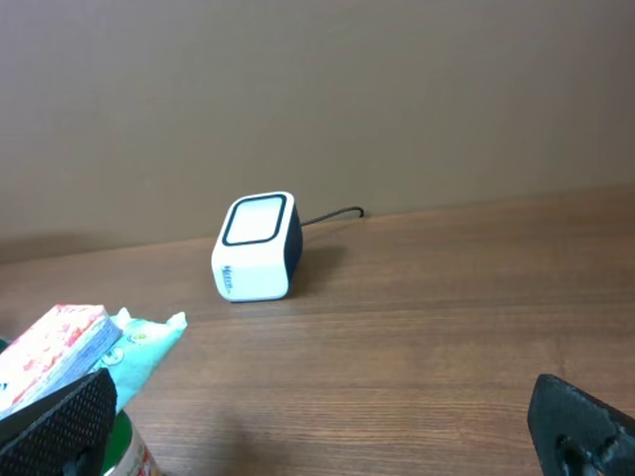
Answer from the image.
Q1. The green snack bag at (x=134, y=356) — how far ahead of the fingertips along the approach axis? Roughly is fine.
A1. 133 mm.

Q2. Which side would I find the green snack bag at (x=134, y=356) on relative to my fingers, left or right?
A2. Left.

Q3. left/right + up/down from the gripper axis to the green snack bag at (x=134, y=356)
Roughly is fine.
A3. Left by 115 mm, then down by 102 mm.

